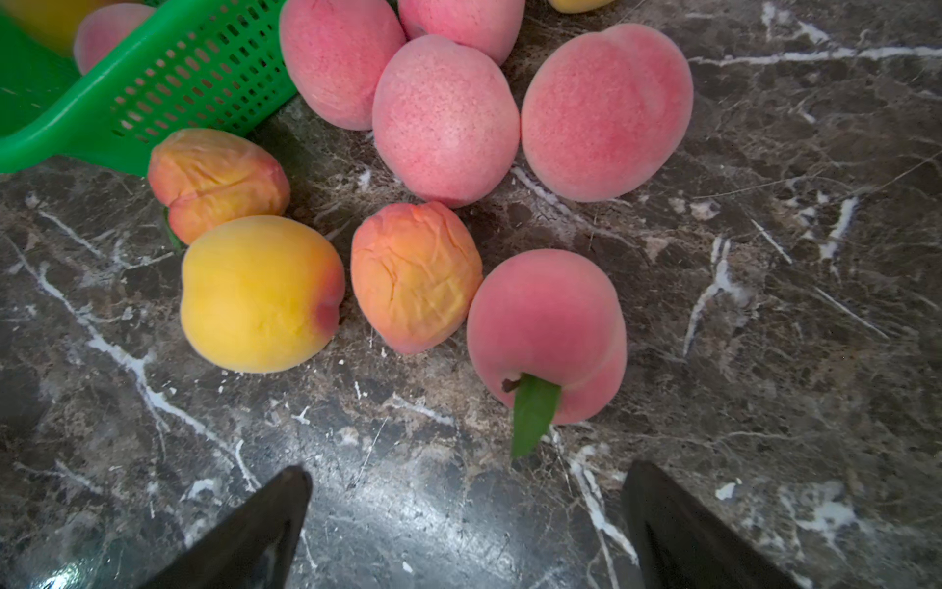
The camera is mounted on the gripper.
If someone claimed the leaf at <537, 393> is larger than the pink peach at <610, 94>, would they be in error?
Yes

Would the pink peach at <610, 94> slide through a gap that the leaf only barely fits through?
No

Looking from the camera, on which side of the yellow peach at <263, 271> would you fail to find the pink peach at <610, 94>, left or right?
Left

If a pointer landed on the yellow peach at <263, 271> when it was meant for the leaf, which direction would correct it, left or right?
Right

